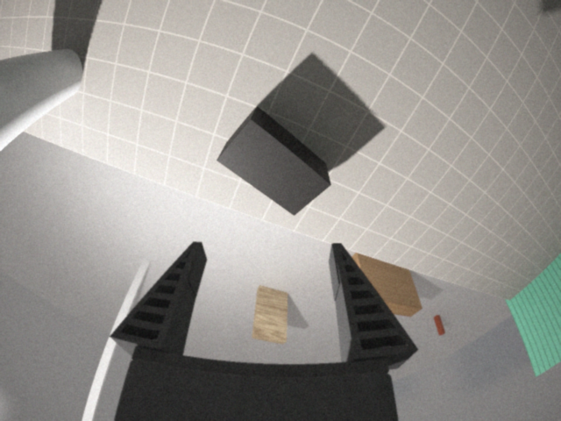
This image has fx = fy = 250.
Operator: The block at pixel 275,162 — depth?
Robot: That's 19.1 centimeters.
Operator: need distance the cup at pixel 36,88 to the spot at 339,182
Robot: It comes to 28.8 centimeters.
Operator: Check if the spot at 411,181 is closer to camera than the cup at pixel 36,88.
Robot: Nope
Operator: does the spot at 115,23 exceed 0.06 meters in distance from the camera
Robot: Yep
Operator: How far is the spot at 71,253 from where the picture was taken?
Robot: I'd estimate 183.6 centimeters.
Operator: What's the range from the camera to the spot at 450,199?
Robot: Maybe 24.8 centimeters.
